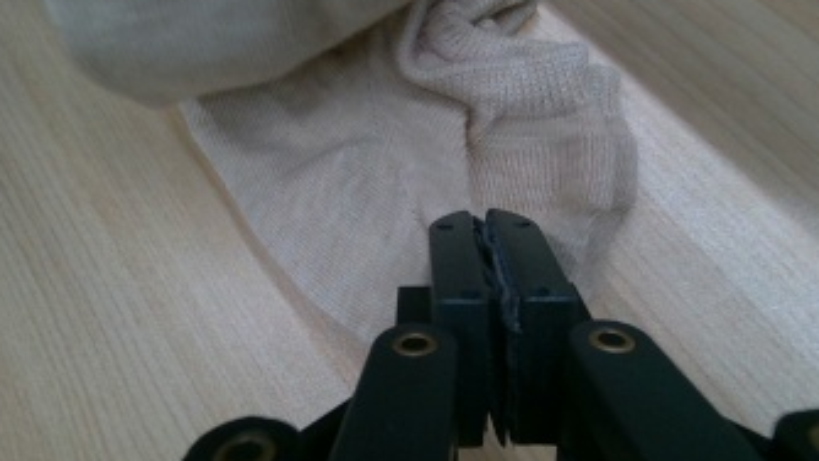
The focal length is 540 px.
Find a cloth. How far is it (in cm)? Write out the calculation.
Pixel: (442, 116)
Edges: (267, 249), (592, 67)
Size in the image = sqrt((592 - 267)^2 + (249 - 67)^2) = 372 px
Physical size ≈ 8.0 cm
Distance from the camera = focal length * physical size / size in the image = 540 * 8.0 / 372 = 11.6 cm
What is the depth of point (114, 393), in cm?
11.8
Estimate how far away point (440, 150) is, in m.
0.111
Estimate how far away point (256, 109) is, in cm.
12.2
